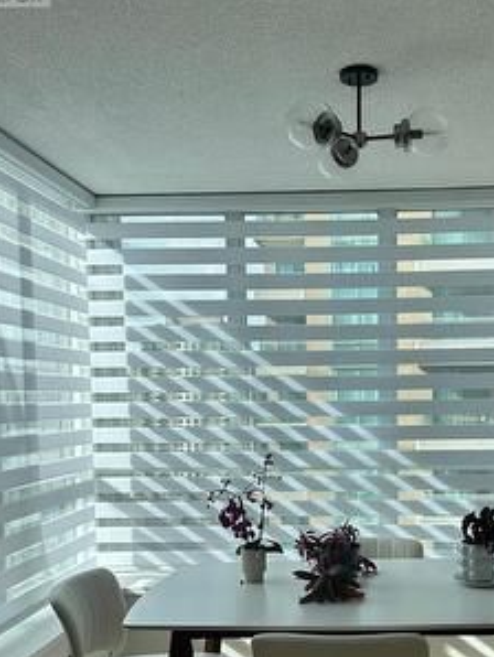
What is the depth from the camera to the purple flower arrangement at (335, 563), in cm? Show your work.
Opposite edges: (294, 571), (377, 570)
True span across the line of sight ~ 28.0 cm
Apparent span = sqrt((377 - 294)**2 + (571 - 570)**2) = 83 px
Focal length ~ 790 px
Distance = focal length * true span / apparent span = 790 * 28.0 / 83 = 266.5 cm
